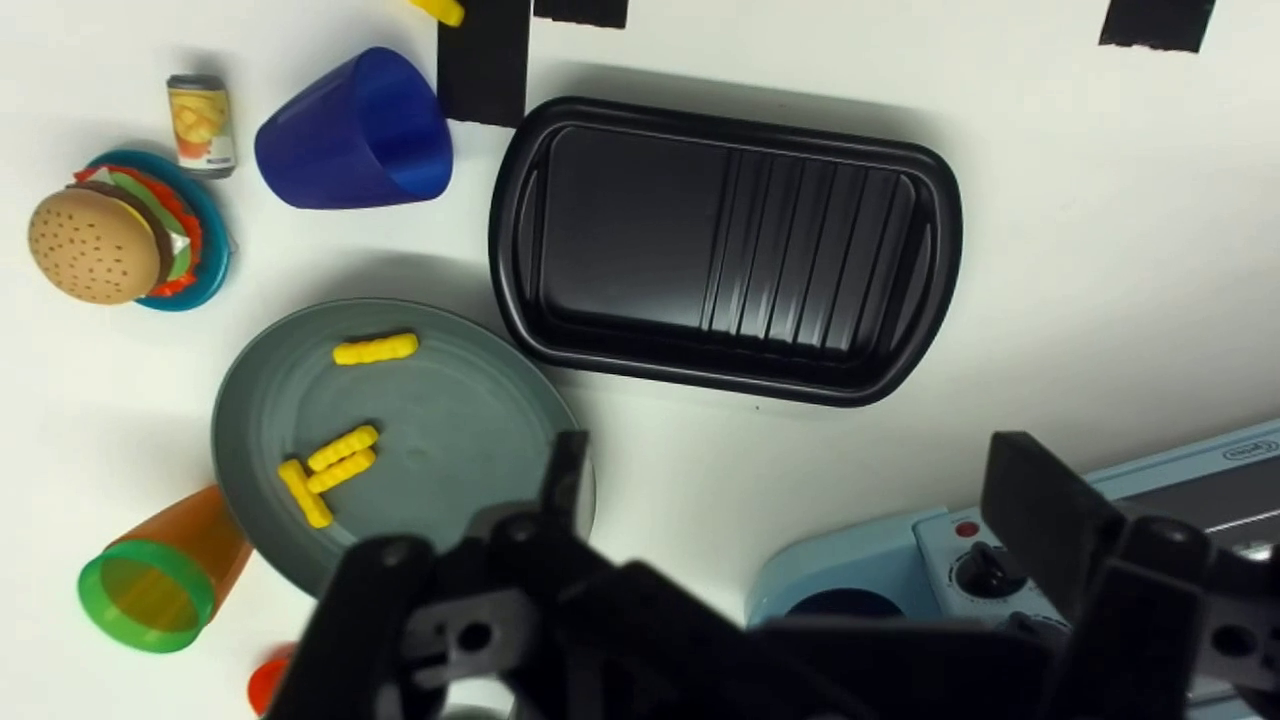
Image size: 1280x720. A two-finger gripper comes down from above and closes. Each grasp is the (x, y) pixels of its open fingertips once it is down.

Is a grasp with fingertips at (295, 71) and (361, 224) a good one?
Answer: Yes

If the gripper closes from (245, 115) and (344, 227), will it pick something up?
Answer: No

